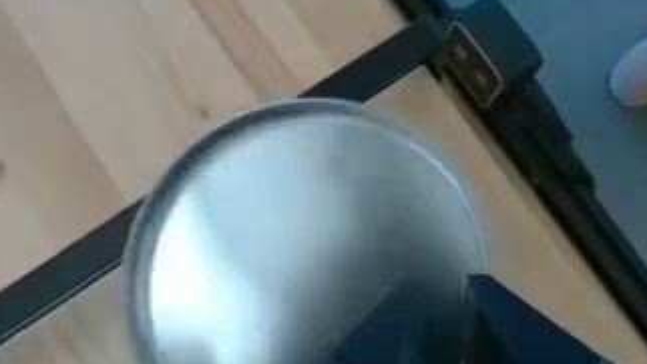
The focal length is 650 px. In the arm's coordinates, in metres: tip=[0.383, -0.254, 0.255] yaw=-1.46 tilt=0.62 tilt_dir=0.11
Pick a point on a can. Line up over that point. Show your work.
Can: at (288, 274)
Going straight down, the gripper lands at: (404, 347)
Offset right in the picture ≈ -0.028 m
Offset up in the picture ≈ 0.005 m
Picture right, in the arm's axes = (cos(yaw), sin(yaw)) = (cos(-1.46), sin(-1.46)) = (0.111, -0.994)
Picture up, in the arm's axes = (-sin(yaw), cos(yaw)) = (0.994, 0.111)
Move = offset right × picture right + offset up × picture up = -0.028 × (0.111, -0.994) + 0.005 × (0.994, 0.111) = (0.002, 0.028) m
Goal = tip + move = (0.383, -0.254) + (0.002, 0.028) = (0.385, -0.226) m
Length of the move = √(0.002² + 0.028²) = 0.028 m
Already lined up (within 0.02 m)? 0.028 ≥ 0.02, so no
